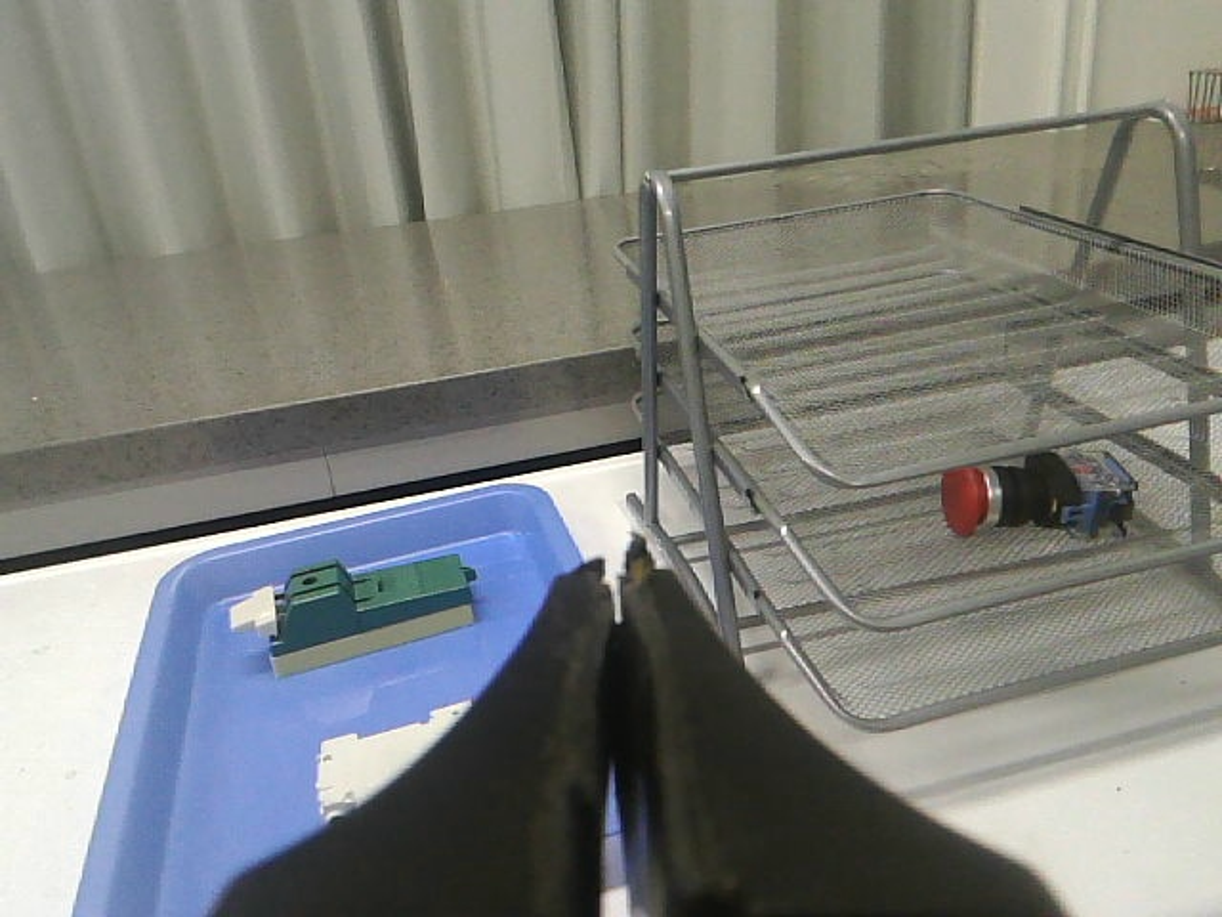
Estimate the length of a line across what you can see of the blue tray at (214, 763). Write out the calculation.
True size ~ 32.3 cm
Edge pixels: (95, 825), (498, 485)
Apparent size = sqrt((498 - 95)**2 + (825 - 485)**2) = 527 px
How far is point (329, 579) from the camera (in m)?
0.557
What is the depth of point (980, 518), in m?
0.435
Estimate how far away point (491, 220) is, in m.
1.277
